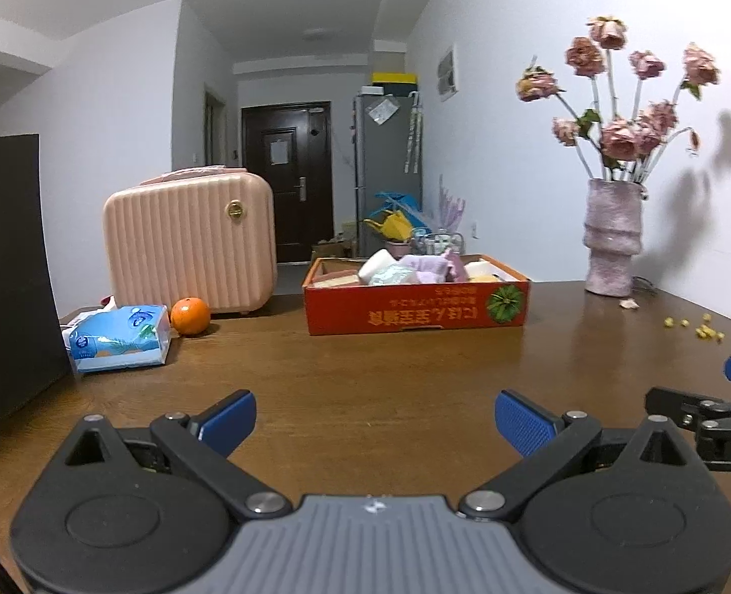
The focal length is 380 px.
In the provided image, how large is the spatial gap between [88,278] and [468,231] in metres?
2.964

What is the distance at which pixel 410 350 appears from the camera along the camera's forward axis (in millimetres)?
468

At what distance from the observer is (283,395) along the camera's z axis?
37.2 cm

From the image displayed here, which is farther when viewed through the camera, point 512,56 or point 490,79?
point 490,79

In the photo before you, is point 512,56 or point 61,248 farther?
point 61,248

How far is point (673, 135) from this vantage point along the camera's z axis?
0.589 m

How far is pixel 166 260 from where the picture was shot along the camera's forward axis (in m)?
0.562

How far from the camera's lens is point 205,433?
0.322ft

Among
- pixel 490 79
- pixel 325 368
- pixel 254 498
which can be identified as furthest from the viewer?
pixel 490 79

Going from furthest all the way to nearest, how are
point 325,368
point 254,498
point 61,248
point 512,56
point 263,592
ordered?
point 61,248
point 512,56
point 325,368
point 254,498
point 263,592

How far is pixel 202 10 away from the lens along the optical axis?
2361mm

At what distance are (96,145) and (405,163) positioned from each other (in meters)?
2.615

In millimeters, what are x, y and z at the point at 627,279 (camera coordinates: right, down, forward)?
(544, -38, 645)

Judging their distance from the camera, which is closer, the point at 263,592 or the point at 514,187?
the point at 263,592

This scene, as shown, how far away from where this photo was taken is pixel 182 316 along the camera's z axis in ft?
1.688

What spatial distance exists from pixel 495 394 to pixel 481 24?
197.3 centimetres

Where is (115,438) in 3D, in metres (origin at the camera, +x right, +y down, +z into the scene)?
(-0.062, 0.035, 0.073)

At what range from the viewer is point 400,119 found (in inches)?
115.77

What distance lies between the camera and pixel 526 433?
0.359 ft

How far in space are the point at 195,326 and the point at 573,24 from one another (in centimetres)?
136.2

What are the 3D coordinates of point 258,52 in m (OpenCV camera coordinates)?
(-1.295, -2.908, 3.665)

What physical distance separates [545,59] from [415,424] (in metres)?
1.398

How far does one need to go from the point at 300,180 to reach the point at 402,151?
2033 millimetres
